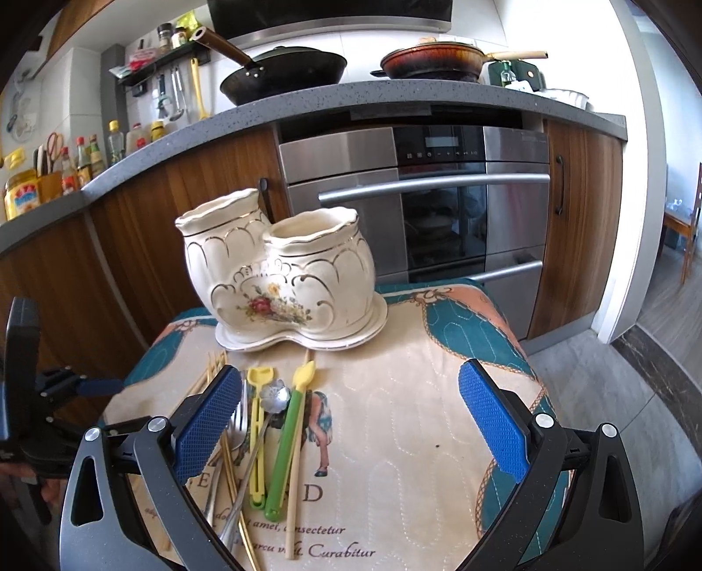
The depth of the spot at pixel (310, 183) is 44.0 centimetres.
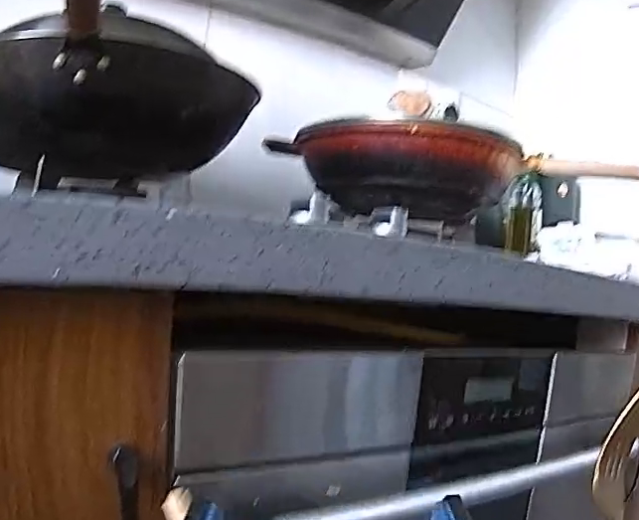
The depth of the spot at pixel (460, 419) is 50.0 centimetres.
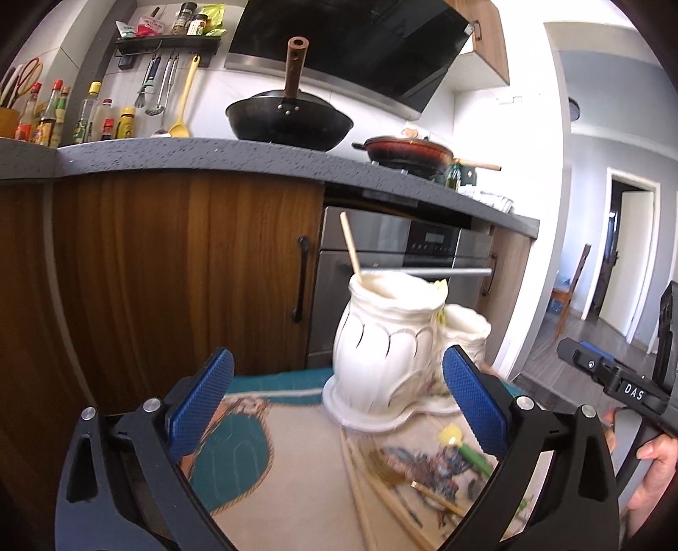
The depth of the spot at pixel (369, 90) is 87.3 centimetres.
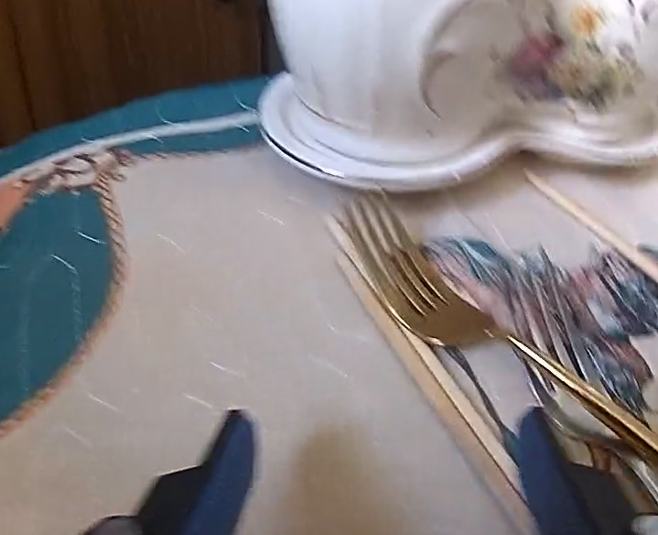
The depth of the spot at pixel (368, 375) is 15.9 centimetres.
